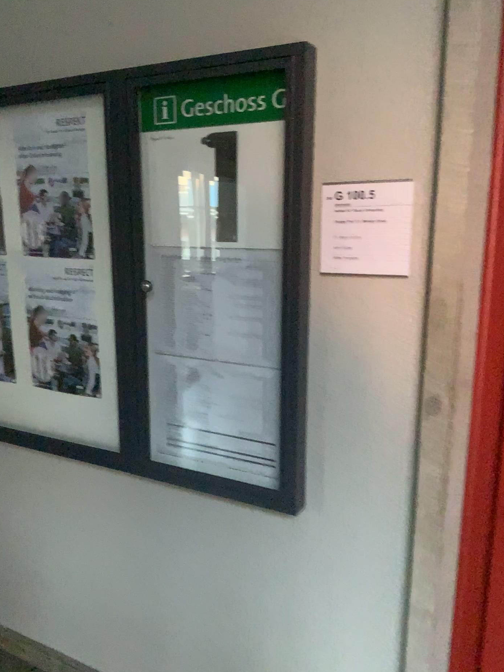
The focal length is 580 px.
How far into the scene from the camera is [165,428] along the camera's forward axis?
5.57 ft

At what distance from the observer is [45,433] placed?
77.4 inches

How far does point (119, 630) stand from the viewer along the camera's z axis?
196 cm

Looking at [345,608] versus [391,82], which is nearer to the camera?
[391,82]

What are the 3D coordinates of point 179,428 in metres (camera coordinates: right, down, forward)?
(-0.21, 0.27, 1.68)

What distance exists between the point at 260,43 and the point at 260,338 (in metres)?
0.71

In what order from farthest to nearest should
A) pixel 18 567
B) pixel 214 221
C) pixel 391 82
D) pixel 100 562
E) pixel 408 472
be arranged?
pixel 18 567 → pixel 100 562 → pixel 214 221 → pixel 408 472 → pixel 391 82

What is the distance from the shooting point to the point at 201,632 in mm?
1790

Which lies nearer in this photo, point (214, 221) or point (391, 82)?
point (391, 82)

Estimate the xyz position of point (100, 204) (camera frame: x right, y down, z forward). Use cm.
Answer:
(-44, -38, 169)

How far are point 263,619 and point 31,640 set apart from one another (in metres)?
1.06

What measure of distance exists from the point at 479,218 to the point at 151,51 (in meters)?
0.94

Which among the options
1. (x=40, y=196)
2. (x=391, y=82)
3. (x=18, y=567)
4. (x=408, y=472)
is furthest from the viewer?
(x=18, y=567)

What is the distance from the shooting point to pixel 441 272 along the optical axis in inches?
48.7

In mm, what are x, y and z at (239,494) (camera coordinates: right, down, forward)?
(-34, 424, 1565)

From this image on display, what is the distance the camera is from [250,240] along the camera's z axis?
1.47 meters

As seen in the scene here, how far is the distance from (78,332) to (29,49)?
86cm

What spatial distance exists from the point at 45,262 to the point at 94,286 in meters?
0.21

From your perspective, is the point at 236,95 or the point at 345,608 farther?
the point at 345,608

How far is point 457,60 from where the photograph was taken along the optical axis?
1.16m

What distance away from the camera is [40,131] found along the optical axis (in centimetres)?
175

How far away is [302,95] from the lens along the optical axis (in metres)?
1.30

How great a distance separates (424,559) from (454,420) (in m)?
0.34
